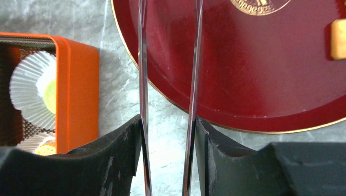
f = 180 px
**Do I correct left or right to get aligned with the orange box seen at x=77, y=89?**
left

**am i left of the dark red round plate seen at x=253, y=81
Reply YES or NO.**
YES

**How far ahead of the fingertips is the dark red round plate seen at x=253, y=81, measured along the gripper's pointing direction, in centimetres? Just the number.**
5.0

